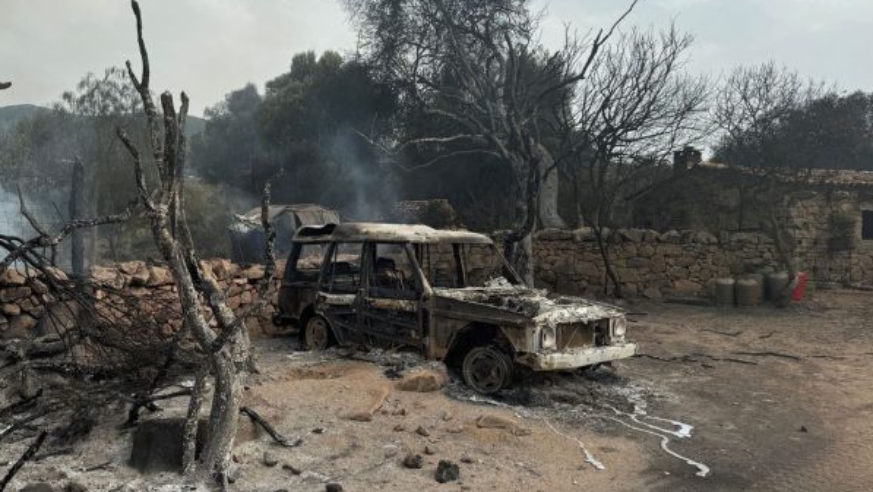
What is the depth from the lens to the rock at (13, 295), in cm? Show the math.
Opposite edges: (0, 295), (32, 292)
Real size parallel to the image plane: about 34.5 cm
Size in the image = sqrt((32 - 0)^2 + (295 - 292)^2) = 32 px
Focal length: about 680 px
Distance = focal length * real size / size in the image = 680 * 34.5 / 32 = 733.1 cm
